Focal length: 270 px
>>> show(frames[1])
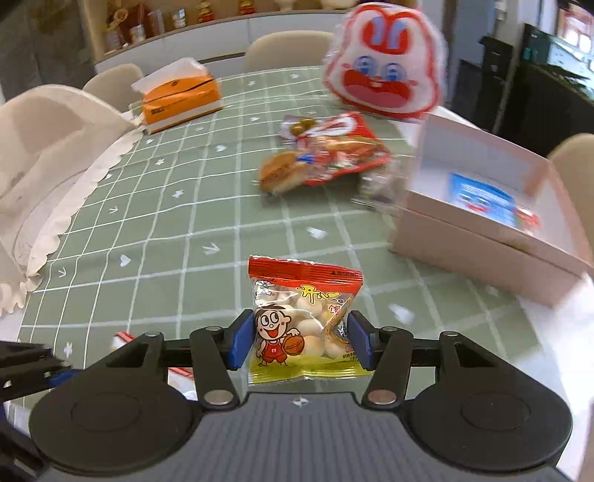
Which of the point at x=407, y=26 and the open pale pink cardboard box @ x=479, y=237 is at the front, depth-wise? open pale pink cardboard box @ x=479, y=237
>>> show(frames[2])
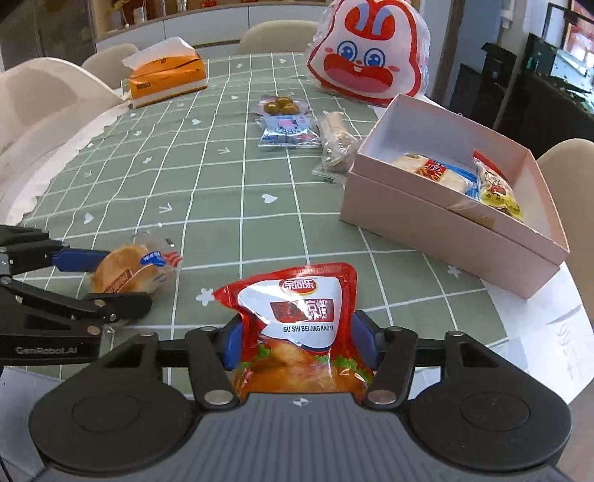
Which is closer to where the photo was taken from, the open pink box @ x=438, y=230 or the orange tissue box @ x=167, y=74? open pink box
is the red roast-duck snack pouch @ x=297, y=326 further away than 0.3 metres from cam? No
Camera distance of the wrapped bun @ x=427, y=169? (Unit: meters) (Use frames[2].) 0.243
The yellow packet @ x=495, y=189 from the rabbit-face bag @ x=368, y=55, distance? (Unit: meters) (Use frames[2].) 0.294
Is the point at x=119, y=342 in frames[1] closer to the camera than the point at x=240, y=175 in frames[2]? Yes
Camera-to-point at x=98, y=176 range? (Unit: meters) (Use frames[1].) 0.358
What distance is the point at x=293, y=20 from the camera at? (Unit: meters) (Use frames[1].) 0.956
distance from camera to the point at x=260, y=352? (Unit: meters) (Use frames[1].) 0.121
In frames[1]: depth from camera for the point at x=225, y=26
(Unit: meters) 0.942
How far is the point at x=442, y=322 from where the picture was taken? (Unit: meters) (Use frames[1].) 0.192
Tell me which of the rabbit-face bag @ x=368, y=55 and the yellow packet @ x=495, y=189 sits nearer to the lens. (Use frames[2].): yellow packet
